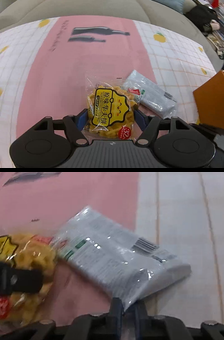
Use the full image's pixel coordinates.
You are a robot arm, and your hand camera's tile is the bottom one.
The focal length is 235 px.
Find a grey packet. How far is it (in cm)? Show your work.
Position in the image: (120, 251)
Edges: (97, 286), (137, 235)
Span in pixels = sqrt((137 - 97)^2 + (286 - 235)^2) = 65 px
Actual span: about 4.7 cm
Depth = focal length * actual span / span in pixels = 235 * 4.7 / 65 = 17.0 cm
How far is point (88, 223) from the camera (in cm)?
19.1
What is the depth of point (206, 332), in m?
0.081
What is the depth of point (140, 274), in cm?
14.9
